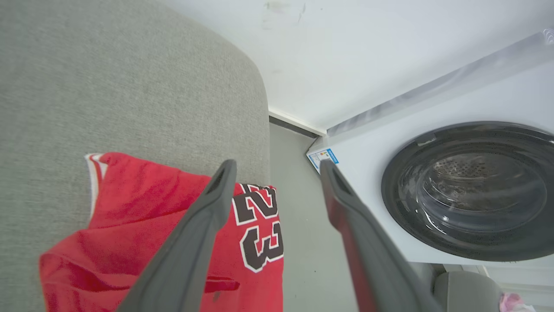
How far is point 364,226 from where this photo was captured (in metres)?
0.070

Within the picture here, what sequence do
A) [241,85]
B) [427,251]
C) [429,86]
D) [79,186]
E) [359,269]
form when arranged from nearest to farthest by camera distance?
[359,269]
[79,186]
[241,85]
[429,86]
[427,251]

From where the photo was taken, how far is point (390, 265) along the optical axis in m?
0.059

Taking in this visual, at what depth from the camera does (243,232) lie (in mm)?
217

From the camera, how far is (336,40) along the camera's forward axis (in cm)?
47.5

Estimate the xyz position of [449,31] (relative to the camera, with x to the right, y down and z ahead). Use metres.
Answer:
(0.385, -0.272, 0.448)

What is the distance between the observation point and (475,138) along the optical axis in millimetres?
486

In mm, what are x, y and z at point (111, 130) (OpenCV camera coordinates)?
(-150, -22, 189)

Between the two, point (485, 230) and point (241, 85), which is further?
point (485, 230)

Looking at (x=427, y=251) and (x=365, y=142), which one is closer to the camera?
(x=365, y=142)

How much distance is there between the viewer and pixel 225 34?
459 millimetres

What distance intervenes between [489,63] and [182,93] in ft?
2.186

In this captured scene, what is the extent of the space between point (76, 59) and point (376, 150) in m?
0.658

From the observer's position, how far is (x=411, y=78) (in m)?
0.561

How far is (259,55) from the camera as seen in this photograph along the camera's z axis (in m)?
0.510

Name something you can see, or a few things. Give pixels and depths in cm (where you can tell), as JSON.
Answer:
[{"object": "small label", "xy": [322, 157]}, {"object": "garment", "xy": [151, 225]}, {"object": "floor", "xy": [299, 195]}, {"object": "washing machine", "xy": [467, 190], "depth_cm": 57.8}]

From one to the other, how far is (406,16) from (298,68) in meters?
0.251

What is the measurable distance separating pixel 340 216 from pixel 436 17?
1.831 ft
